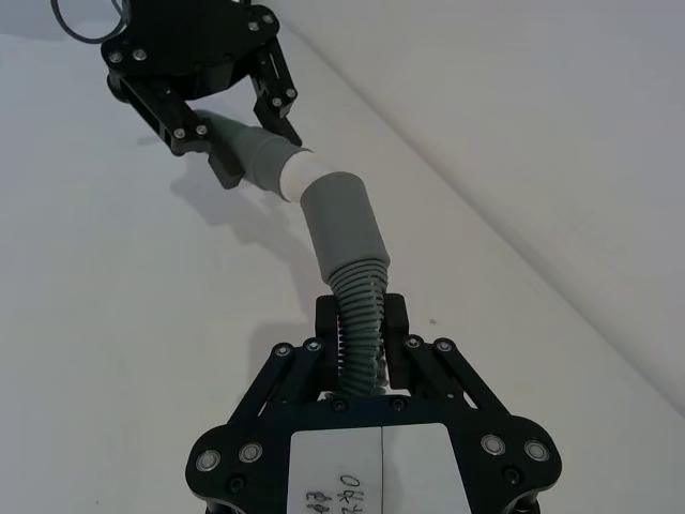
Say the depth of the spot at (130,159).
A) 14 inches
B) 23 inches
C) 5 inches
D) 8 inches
A

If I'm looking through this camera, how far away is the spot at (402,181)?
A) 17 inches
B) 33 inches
A

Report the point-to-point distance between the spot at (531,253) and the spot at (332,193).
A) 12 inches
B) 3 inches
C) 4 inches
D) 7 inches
A

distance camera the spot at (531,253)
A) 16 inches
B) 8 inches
A

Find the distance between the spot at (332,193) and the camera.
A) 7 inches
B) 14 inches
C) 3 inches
A

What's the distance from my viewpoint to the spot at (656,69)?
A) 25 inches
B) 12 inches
B

